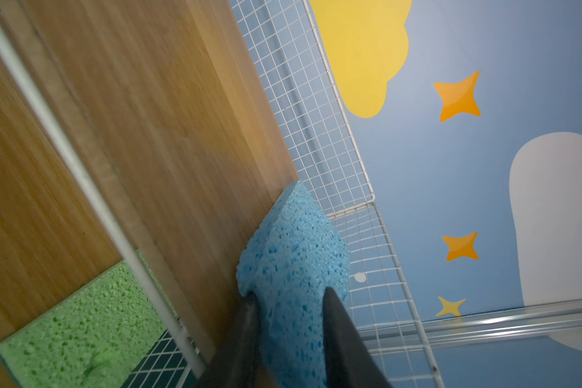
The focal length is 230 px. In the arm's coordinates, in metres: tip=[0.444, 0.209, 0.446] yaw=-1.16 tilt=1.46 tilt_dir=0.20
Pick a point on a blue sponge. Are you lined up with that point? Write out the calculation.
Blue sponge: at (294, 260)
Going straight down, the gripper lands at: (283, 300)
Gap right in the image ≈ -0.003 m
Gap up in the image ≈ 0.013 m
Image right, in the arm's axes = (cos(yaw), sin(yaw)) = (cos(-1.16), sin(-1.16)) = (0.399, -0.917)
Image up, in the arm's axes = (-sin(yaw), cos(yaw)) = (0.917, 0.399)
Move = gap right · image right + gap up · image up = -0.003 · (0.399, -0.917) + 0.013 · (0.917, 0.399) = (0.011, 0.008) m
Goal = tip + move = (0.444, 0.209) + (0.011, 0.008) = (0.455, 0.217) m
Distance to move = √(0.011² + 0.008²) = 0.014 m
Lined up (within 0.02 m)? 0.014 < 0.02, so yes
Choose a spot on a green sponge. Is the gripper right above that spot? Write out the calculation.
Green sponge: at (81, 347)
Going straight down, the gripper lands at: (283, 300)
Gap right in the image ≈ 0.012 m (measured parallel to the ground, though from here the point appears left of the landing spot)
Gap up in the image ≈ 0.006 m (measured parallel to the ground, though from here the point appears below the landing spot)
Image right, in the arm's axes = (cos(yaw), sin(yaw)) = (cos(-1.16), sin(-1.16)) = (0.399, -0.917)
Image up, in the arm's axes = (-sin(yaw), cos(yaw)) = (0.917, 0.399)
Move = gap right · image right + gap up · image up = 0.012 · (0.399, -0.917) + 0.006 · (0.917, 0.399) = (0.010, -0.009) m
Goal = tip + move = (0.444, 0.209) + (0.010, -0.009) = (0.454, 0.200) m
Distance to move = √(0.010² + (-0.009)²) = 0.013 m
Lined up (within 0.02 m)? 0.013 < 0.02, so yes
